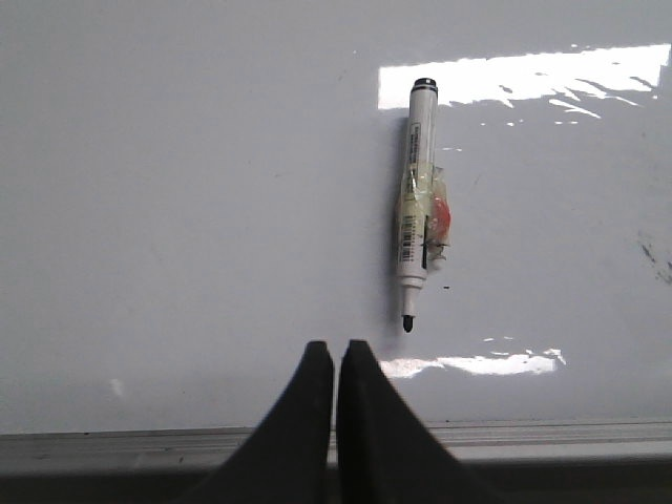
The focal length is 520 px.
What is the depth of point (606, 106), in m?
0.305
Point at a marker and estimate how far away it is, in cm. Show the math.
Location: (418, 165)
Edges: (406, 331), (425, 77)
Size in the image = √((425 − 406)² + (331 − 77)²) = 255 px
True size ≈ 13.6 cm
Depth = focal length × true size ÷ size in the image = 520 × 13.6 ÷ 255 = 27.7 cm
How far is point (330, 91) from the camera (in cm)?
30.7
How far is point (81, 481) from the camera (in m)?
0.243
